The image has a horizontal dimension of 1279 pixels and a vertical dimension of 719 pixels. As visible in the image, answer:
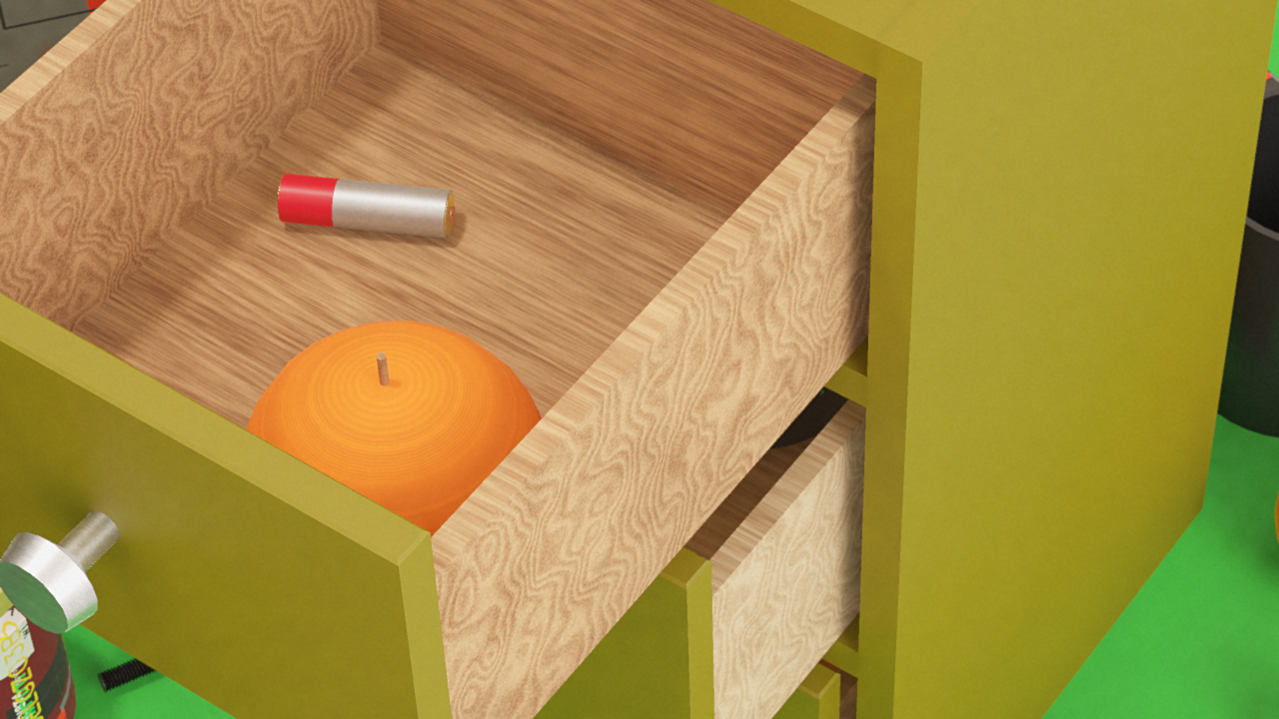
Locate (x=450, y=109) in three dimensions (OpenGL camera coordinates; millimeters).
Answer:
(-57, 76, -1078)

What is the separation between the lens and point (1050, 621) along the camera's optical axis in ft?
4.009

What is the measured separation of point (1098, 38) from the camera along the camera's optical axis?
1.005 meters

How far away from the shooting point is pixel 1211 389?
1.265 meters

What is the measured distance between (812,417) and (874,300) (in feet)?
0.555

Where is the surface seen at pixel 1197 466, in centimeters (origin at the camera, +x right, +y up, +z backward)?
(20.3, -3.9, -129.4)

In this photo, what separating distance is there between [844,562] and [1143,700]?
22.5 centimetres

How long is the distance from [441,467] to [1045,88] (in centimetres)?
21.1

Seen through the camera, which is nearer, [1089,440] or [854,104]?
[854,104]

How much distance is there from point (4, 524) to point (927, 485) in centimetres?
27.5

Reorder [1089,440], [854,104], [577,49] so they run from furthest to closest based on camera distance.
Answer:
[1089,440] > [577,49] > [854,104]

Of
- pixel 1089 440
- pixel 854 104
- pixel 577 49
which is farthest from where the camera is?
pixel 1089 440

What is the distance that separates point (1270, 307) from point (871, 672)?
0.886 feet

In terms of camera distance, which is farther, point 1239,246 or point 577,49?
point 1239,246

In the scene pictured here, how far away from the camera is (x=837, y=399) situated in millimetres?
1151

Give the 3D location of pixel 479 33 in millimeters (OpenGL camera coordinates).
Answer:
(-48, 97, -1065)

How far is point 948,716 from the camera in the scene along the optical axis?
3.838 ft

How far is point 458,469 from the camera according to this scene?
2.956ft

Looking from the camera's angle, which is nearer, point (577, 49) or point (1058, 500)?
point (577, 49)

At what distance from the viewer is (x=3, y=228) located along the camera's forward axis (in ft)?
3.189

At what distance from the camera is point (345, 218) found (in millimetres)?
1038

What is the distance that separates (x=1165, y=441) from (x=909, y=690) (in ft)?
0.571

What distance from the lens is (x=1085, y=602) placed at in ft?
4.096
